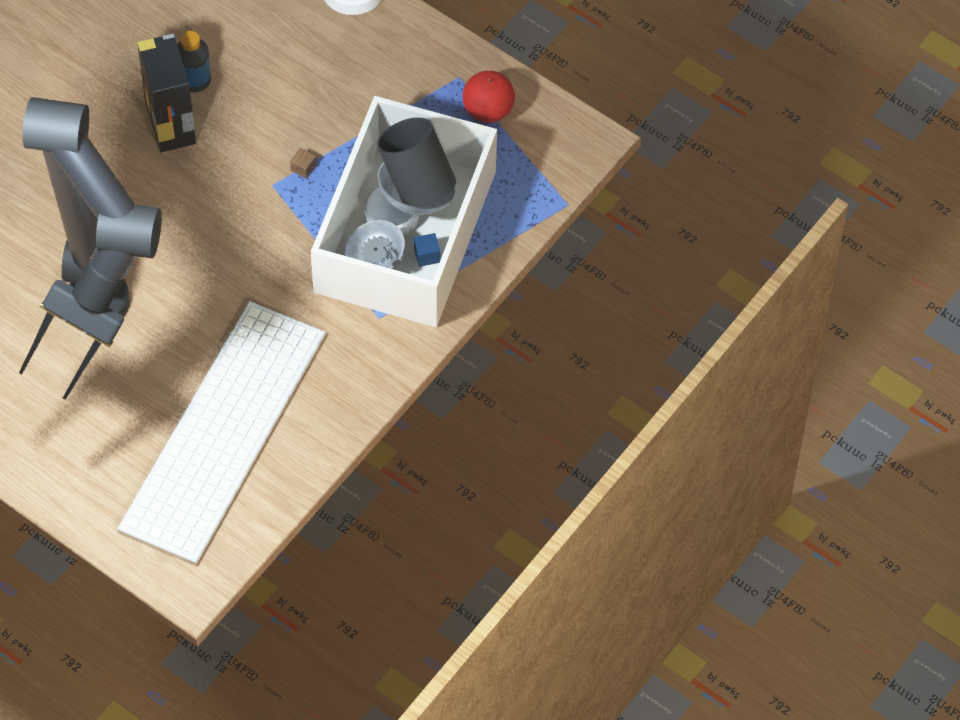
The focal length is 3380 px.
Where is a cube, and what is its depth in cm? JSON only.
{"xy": [303, 163], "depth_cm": 529.9}
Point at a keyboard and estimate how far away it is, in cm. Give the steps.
Location: (221, 433)
Edge pixels: (185, 411), (258, 452)
Apparent span = √((258 − 185)² + (452 − 411)²) = 84 px
Actual span ≈ 13.1 cm
Distance from the camera = focal length × actual span ÷ apparent span = 3380 × 13.1 ÷ 84 = 527.1 cm
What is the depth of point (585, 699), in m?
5.504
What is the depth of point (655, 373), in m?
6.123
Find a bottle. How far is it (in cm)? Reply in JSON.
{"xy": [195, 61], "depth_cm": 533.4}
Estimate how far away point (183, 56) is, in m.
5.332
